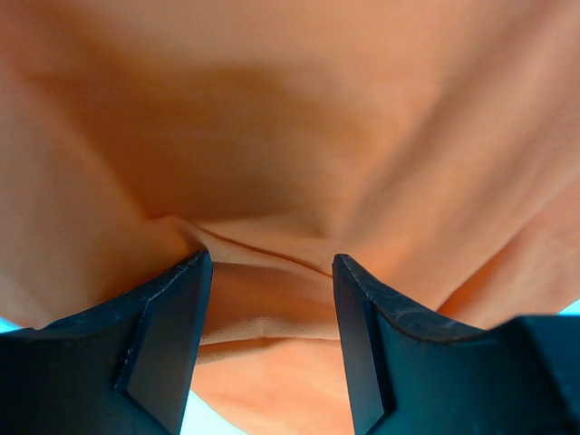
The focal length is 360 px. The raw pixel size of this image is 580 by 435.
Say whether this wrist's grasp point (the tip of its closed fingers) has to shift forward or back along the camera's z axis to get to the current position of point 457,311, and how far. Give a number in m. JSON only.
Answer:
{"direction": "forward", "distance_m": 0.052}

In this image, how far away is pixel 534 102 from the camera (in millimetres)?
132

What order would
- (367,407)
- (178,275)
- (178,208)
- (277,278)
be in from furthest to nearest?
1. (277,278)
2. (178,208)
3. (178,275)
4. (367,407)

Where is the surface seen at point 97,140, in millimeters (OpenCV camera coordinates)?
(-59, -25, 112)

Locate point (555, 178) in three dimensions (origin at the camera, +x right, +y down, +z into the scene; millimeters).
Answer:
(118, -19, 153)

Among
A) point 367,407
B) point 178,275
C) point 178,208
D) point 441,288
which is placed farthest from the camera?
point 441,288

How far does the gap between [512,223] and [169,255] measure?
0.511ft

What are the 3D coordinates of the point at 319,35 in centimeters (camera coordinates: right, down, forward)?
(1.1, -5.4, 10.2)

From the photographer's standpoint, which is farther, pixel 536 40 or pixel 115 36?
pixel 536 40

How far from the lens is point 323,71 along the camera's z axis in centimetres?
11.0

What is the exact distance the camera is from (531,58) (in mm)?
120

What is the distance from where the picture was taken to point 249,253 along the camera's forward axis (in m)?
0.156

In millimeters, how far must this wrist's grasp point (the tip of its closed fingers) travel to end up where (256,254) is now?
10

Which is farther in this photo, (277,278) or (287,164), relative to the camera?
(277,278)

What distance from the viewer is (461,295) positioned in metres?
0.199

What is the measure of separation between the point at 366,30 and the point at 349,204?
67 millimetres

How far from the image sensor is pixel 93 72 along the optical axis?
0.329ft

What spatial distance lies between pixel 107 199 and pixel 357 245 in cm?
10.6

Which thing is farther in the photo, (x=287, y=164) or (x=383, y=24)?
(x=287, y=164)

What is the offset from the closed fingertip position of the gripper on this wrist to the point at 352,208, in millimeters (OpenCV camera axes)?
(35, -22, 2)

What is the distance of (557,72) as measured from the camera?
0.125m

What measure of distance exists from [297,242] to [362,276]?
0.154 ft

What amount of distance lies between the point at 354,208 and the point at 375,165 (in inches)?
0.86

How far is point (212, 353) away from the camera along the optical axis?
191 millimetres

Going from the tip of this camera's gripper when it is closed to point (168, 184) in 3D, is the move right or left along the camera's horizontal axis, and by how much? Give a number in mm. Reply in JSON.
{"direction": "left", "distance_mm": 36}

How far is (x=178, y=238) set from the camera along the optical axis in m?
0.138

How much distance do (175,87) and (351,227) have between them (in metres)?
0.092
